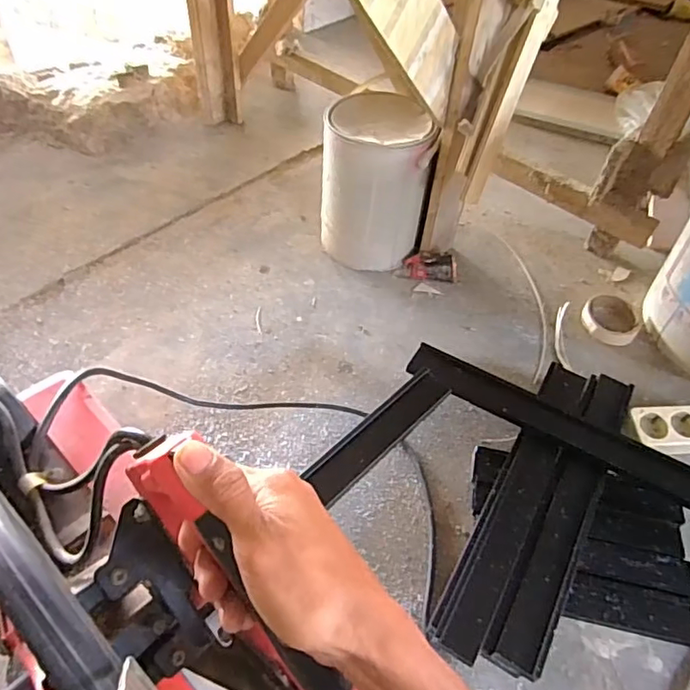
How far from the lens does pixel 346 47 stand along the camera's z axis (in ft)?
5.17

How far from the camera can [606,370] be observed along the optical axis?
2.762 feet

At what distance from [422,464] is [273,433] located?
7.87 inches

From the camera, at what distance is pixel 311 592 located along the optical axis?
0.864 feet

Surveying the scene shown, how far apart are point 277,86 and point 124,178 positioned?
46.0 centimetres

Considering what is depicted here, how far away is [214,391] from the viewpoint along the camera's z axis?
0.79 m

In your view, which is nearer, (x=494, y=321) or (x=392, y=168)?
(x=392, y=168)

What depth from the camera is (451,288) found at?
0.95m

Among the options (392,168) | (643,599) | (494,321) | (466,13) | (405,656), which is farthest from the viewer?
(494,321)

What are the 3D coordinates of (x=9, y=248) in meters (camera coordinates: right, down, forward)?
(-0.551, -0.158, 0.931)

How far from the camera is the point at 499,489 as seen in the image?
0.67 meters

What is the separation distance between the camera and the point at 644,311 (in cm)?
93.5

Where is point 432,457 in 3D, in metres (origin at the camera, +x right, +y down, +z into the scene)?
(0.114, 0.148, 0.743)

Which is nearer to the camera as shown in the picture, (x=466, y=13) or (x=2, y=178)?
(x=466, y=13)

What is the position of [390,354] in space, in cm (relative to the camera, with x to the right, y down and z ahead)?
(6.8, 1.5, 85.2)

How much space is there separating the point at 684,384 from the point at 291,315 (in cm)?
59.0

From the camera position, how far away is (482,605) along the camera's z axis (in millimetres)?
582

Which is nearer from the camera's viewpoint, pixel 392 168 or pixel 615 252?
pixel 392 168

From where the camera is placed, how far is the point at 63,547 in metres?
0.39

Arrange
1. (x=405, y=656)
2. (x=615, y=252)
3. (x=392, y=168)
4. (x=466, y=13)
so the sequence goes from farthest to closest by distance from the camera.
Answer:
(x=615, y=252)
(x=392, y=168)
(x=466, y=13)
(x=405, y=656)

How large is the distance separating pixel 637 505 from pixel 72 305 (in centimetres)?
83.3

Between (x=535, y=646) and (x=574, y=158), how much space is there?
97.7 cm

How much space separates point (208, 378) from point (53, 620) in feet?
1.79
